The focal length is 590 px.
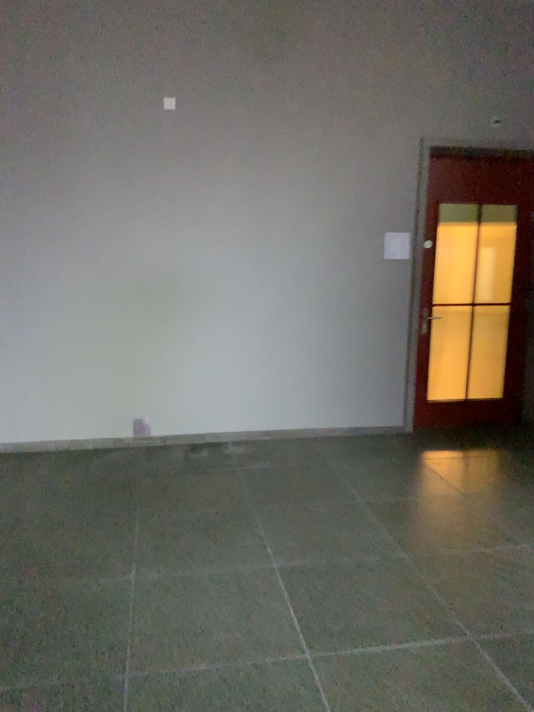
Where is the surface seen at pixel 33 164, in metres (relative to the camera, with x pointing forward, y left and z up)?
(4.30, 1.68, 1.33)

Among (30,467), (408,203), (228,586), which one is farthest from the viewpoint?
(408,203)

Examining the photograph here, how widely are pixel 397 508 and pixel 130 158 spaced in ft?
10.2

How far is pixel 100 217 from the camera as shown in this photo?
444 centimetres

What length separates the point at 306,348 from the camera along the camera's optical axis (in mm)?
4895

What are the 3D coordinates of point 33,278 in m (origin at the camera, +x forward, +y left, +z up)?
(4.43, 1.73, 0.52)

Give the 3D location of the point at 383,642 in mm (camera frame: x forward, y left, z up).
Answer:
(2369, -470, -1173)

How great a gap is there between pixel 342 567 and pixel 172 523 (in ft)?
3.34

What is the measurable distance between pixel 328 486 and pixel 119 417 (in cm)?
179

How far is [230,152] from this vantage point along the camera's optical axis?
4543 mm

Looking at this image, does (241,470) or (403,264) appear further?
(403,264)

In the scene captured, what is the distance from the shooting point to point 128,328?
15.1 feet

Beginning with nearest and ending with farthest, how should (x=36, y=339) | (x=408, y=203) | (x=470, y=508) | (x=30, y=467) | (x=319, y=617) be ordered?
1. (x=319, y=617)
2. (x=470, y=508)
3. (x=30, y=467)
4. (x=36, y=339)
5. (x=408, y=203)

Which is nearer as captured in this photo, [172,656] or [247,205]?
[172,656]

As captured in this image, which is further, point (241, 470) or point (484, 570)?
point (241, 470)

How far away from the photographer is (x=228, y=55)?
174 inches

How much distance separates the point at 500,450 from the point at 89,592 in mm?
3342

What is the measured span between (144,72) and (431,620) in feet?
13.0

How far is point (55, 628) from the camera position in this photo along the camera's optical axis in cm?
242

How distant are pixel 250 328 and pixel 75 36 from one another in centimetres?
246

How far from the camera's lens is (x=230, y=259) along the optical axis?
15.4ft

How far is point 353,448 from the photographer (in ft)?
15.5

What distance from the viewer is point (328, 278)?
15.8 ft
